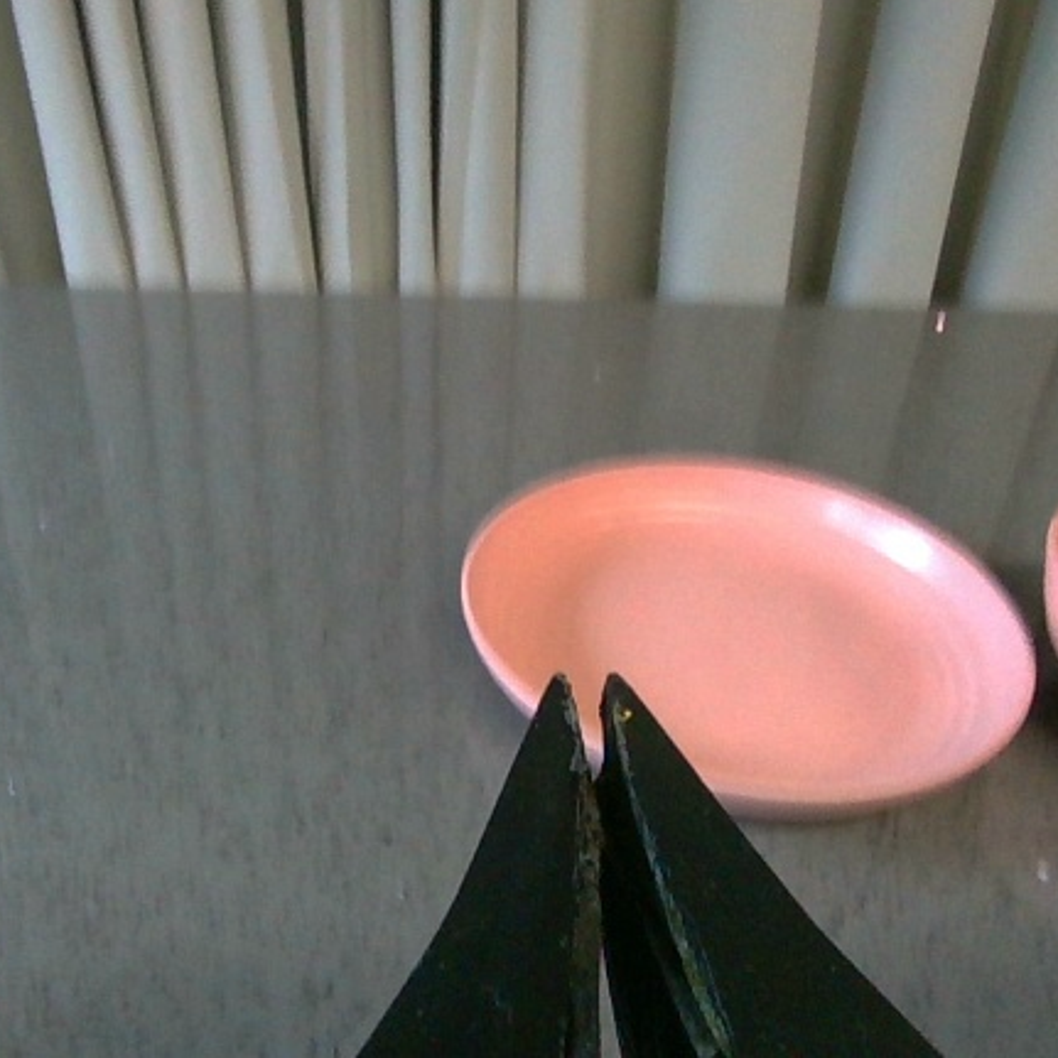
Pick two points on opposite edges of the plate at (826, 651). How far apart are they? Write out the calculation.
True span ≈ 19.1 cm
Opposite edges: (478, 530), (1012, 733)
Apparent span = √((1012 - 478)² + (733 - 530)²) = 571 px
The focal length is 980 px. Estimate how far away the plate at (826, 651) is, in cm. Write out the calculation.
Depth = focal length · true span / apparent span = 980 · 19.1 / 571 = 32.8 cm
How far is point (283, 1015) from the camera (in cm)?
23.6
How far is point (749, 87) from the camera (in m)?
0.654
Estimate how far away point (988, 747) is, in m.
0.284
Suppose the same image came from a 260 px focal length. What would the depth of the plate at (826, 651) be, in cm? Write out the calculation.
Depth = focal length · true span / apparent span = 260 · 19.1 / 571 = 8.7 cm
